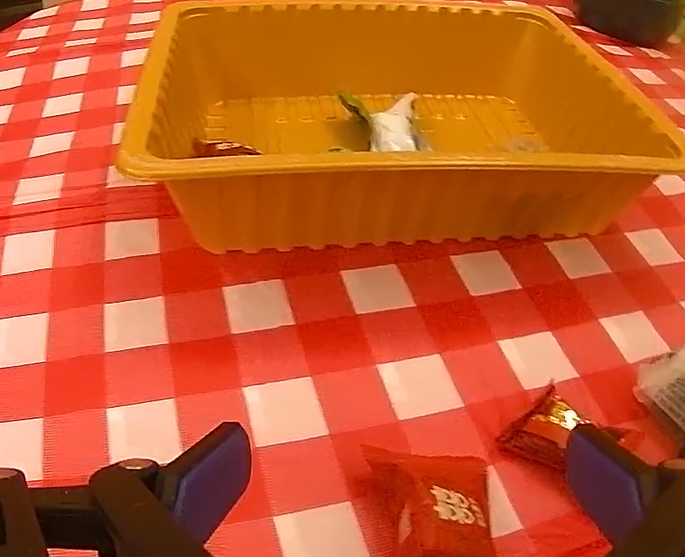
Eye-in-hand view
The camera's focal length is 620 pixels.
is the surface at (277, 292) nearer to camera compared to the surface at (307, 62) Yes
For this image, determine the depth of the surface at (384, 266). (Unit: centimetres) 29.6 centimeters
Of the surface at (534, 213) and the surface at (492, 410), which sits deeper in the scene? The surface at (534, 213)
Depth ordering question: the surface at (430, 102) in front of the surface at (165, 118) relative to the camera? No
